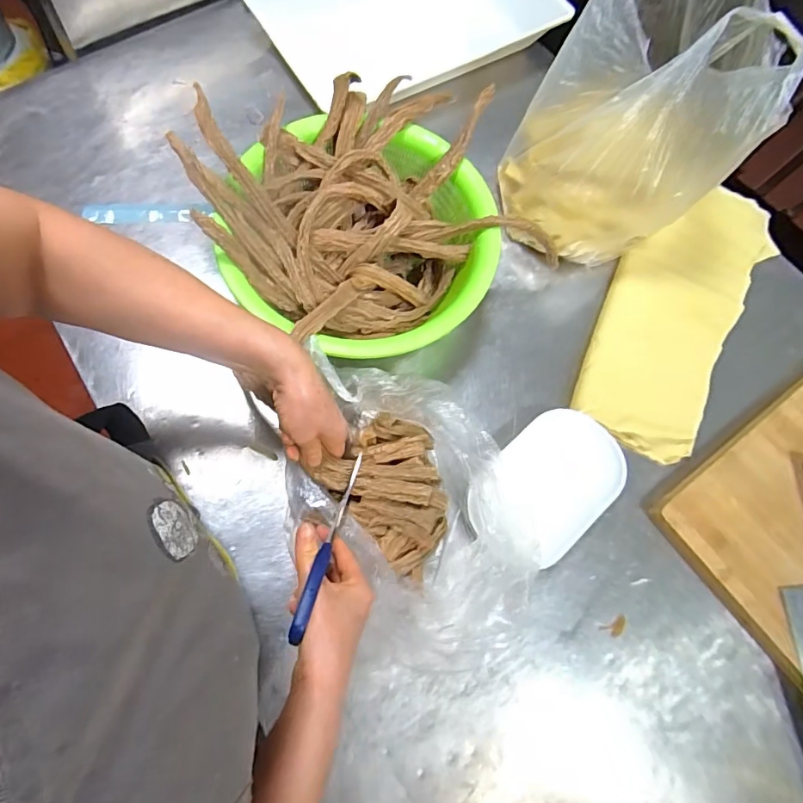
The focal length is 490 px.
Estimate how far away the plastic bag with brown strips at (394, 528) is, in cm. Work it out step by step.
Opposite edges: (313, 343), (402, 666)
Actual size ≈ 31.0 cm
Size in pixels = √((402 − 313)² + (666 − 343)²) = 335 px
Distance from the camera = focal length × actual size / size in pixels = 490 × 31.0 / 335 = 45.3 cm
